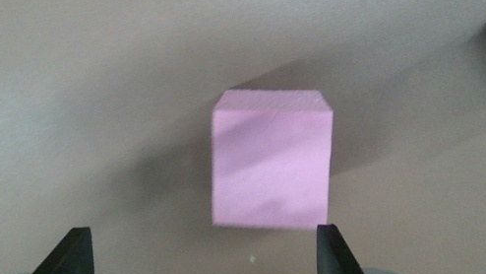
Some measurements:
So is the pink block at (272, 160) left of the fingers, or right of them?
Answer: It's right for the pink block at (272, 160).
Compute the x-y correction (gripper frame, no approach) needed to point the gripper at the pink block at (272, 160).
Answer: Move 1 in right and 1 in up.
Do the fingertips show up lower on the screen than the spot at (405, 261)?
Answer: No.
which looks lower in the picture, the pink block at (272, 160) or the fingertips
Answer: In the picture, the fingertips appear lower than the pink block at (272, 160).
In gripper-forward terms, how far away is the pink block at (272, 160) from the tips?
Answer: About 1 in.
